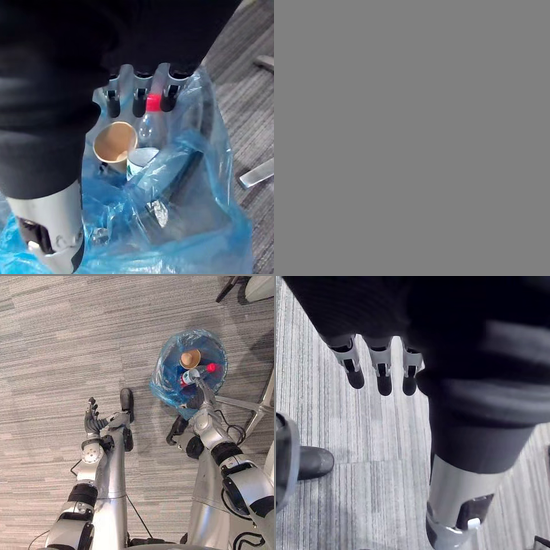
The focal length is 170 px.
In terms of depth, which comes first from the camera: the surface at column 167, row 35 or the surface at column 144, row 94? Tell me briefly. That's the surface at column 167, row 35.
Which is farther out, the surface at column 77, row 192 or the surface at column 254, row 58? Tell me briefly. The surface at column 254, row 58 sits farther back.
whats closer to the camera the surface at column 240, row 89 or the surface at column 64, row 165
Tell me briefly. Going with the surface at column 64, row 165.
